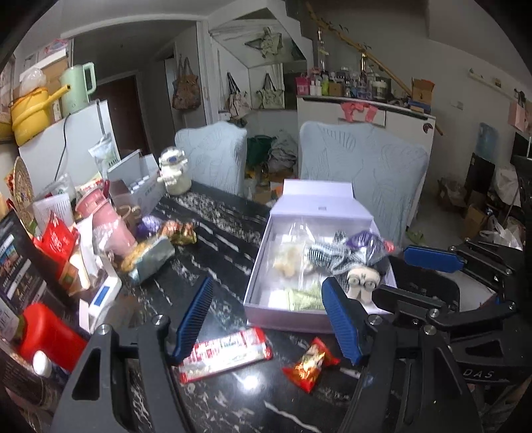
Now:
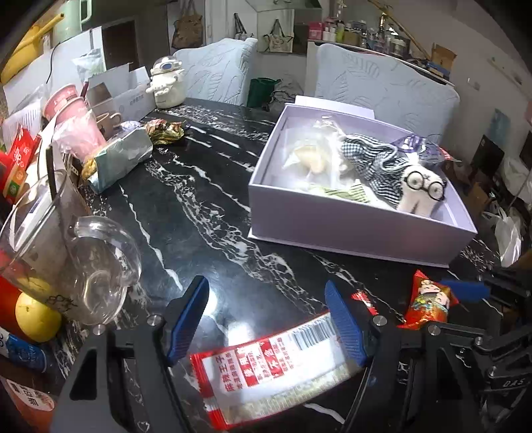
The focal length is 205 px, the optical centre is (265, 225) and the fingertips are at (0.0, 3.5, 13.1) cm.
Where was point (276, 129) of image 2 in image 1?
[263, 238]
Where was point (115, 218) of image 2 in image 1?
[157, 307]
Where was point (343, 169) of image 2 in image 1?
[310, 269]
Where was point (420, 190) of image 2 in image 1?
[359, 285]
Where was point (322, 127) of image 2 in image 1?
[296, 233]
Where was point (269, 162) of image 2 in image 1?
[257, 276]
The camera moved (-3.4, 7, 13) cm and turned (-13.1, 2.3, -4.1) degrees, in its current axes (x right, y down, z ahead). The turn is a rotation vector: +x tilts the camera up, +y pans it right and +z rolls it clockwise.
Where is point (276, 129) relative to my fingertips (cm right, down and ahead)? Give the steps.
Match in image 1: (263, 238)
Lens distortion: too large to triangulate
Estimated depth ≈ 21.5 cm
Right of the camera ≈ 1.2 cm
Down from the camera ≈ -11.0 cm
From the fingertips = (right, down, depth) − fingertips = (1.2, -11.0, 21.5) − (0.0, 3.5, 13.1) = (1.2, -14.5, 8.4) cm
Between the fingers? no
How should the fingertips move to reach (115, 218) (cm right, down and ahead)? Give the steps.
Match in image 1: (157, 307)
Lens distortion: too large to triangulate
Estimated depth ≈ 20.0 cm
Right of the camera ≈ -18.3 cm
Down from the camera ≈ -0.8 cm
From the fingertips = (right, down, depth) − fingertips = (-18.3, -0.8, 20.0) − (0.0, 3.5, 13.1) = (-18.3, -4.3, 6.9) cm
Between the fingers? no
